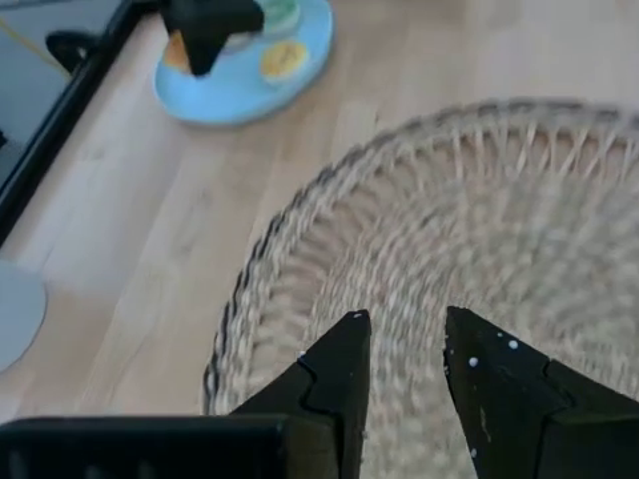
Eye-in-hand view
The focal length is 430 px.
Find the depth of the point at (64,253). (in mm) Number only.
388
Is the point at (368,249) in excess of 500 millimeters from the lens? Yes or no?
No
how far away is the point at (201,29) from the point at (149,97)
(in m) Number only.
0.185
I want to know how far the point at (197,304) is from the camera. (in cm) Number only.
31.5
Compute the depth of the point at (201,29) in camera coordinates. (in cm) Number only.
30.3
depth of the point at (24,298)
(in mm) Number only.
347
